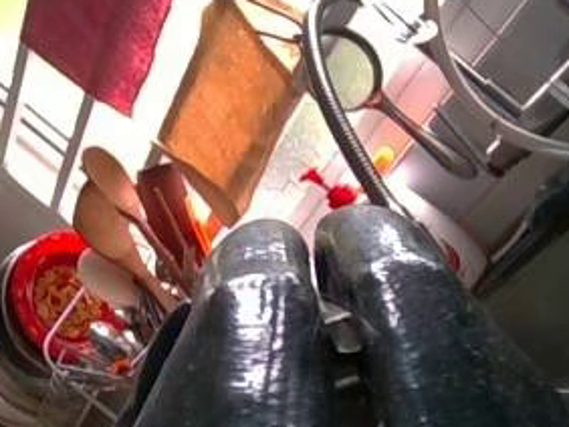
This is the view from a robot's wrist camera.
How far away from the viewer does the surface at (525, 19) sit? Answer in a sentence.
Measured from the camera, the surface at (525, 19) is 605 millimeters away.
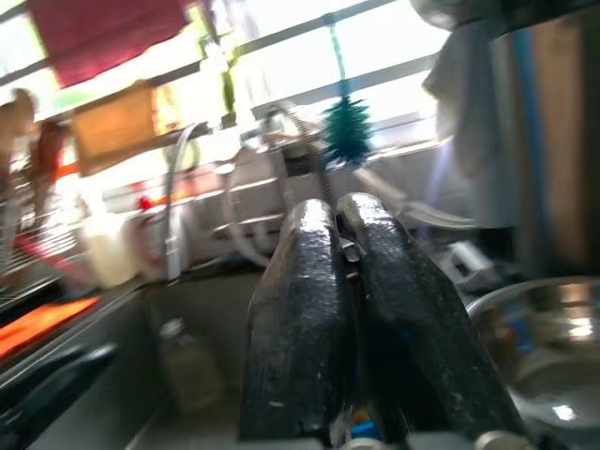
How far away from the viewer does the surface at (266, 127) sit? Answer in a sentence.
Measured from the camera, the surface at (266, 127) is 590 millimeters away.
